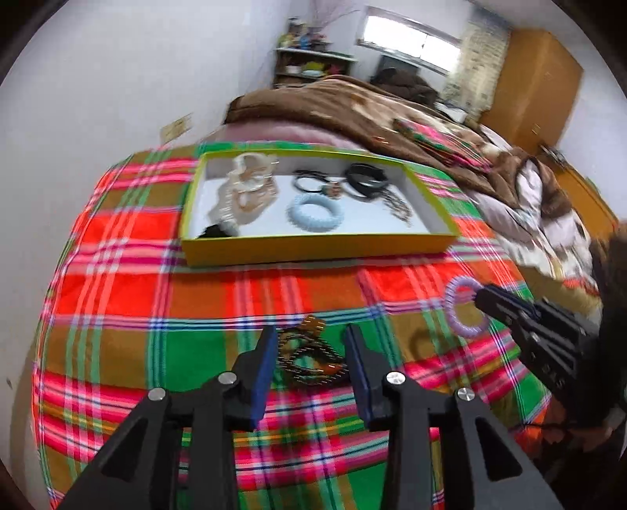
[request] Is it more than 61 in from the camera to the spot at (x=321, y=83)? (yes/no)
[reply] no
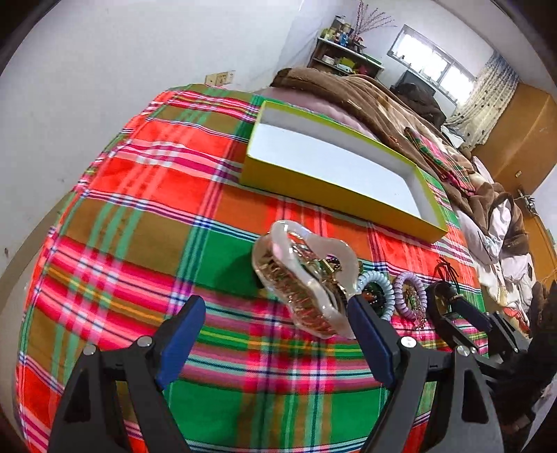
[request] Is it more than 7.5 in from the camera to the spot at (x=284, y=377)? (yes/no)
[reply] no
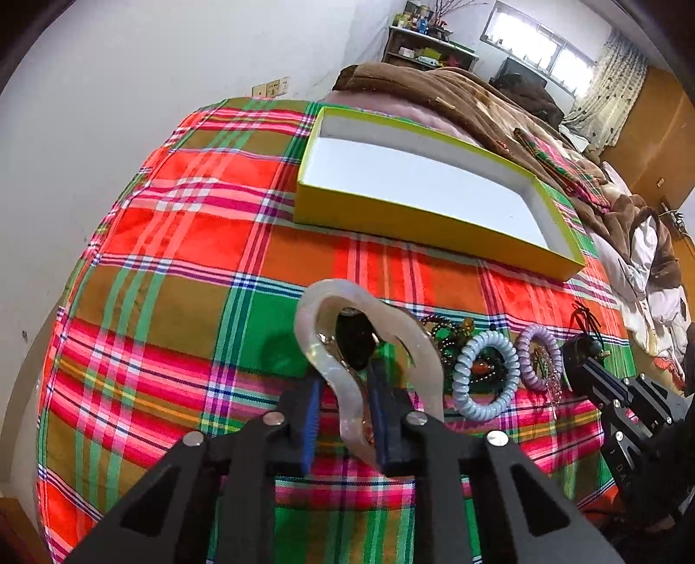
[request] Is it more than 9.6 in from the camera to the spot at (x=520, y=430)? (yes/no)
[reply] no
